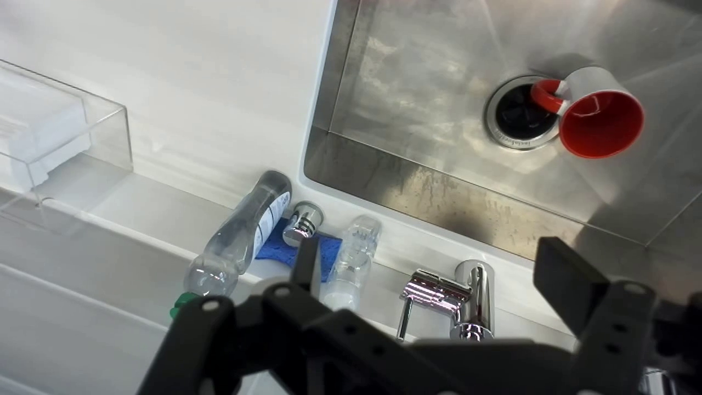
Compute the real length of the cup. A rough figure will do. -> A ruler laid along the cup would read about 118 millimetres.
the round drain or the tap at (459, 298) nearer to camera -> In this photo, of the round drain and the tap at (459, 298), the one closer to the camera is the tap.
